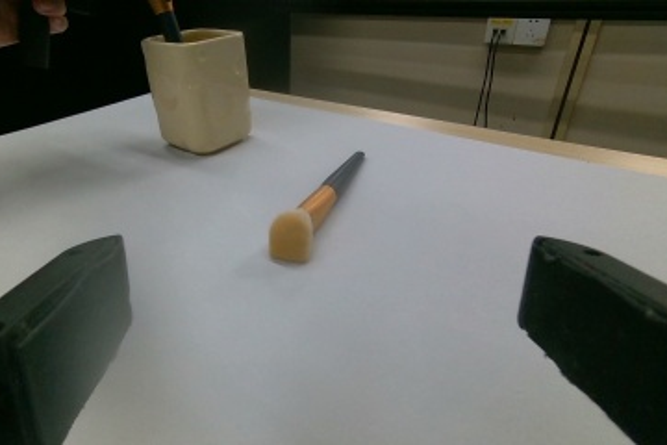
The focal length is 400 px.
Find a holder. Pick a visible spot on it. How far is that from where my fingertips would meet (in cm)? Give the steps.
Where the fingertips would meet: at (318, 245), depth ≈ 11.2 cm
Holder: at (201, 88), depth ≈ 37.5 cm
Ahead = object depth − fingertip depth = 37.5 − 11.2 = 26.3 cm
Right of the fingertips ≈ -8.8 cm
Down from the fingertips ≈ -13.1 cm
Straight-line distance = √(ahead² + right² + down²) = √(26.3² + (-8.8)² + (-13.1)²) = 30.7 cm
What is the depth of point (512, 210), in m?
0.295
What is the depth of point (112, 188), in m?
0.362
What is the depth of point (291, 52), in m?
1.710
